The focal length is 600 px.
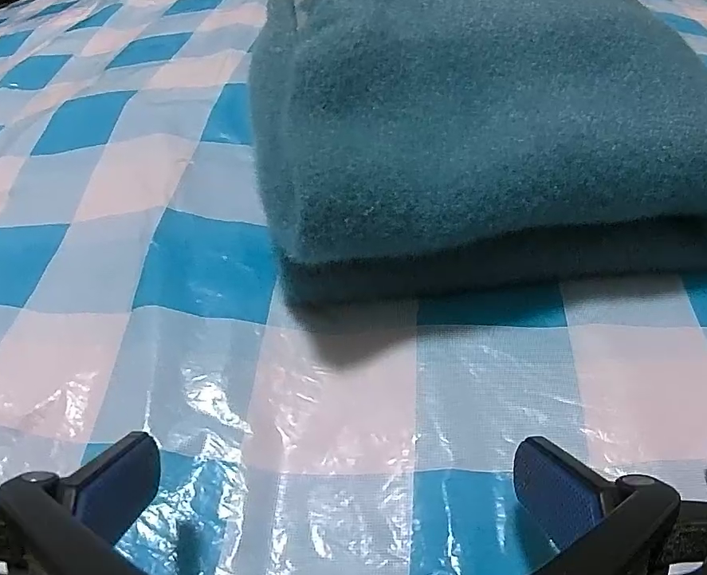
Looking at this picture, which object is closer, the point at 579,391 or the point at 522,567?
the point at 522,567

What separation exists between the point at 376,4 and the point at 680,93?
136 mm

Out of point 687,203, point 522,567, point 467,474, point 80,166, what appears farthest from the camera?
point 80,166

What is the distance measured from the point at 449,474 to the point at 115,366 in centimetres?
12.1

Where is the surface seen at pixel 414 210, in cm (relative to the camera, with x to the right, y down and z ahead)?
(1.9, -2.4, 18.4)

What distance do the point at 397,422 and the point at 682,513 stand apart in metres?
0.108

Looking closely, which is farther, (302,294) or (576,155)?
(302,294)

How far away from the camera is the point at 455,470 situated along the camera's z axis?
0.560ft

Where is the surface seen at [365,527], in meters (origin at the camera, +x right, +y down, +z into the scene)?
(0.004, 0.068, 0.159)

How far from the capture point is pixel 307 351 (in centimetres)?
20.5

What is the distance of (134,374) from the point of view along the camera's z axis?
0.649ft

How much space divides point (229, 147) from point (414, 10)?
0.362ft

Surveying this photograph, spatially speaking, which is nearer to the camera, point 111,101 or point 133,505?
point 133,505

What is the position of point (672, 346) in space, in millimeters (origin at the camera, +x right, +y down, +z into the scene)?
(117, 21, 195)

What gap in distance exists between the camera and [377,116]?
20.8 centimetres

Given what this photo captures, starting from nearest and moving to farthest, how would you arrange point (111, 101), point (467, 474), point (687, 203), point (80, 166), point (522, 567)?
point (522, 567) → point (467, 474) → point (687, 203) → point (80, 166) → point (111, 101)

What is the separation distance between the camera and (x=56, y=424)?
183 millimetres

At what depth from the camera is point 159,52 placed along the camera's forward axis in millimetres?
392

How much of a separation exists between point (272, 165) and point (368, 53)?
0.059 m

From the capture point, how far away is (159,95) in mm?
325

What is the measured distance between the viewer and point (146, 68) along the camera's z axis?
366mm

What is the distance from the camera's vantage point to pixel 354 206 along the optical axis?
0.593ft

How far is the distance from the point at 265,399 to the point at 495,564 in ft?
0.296
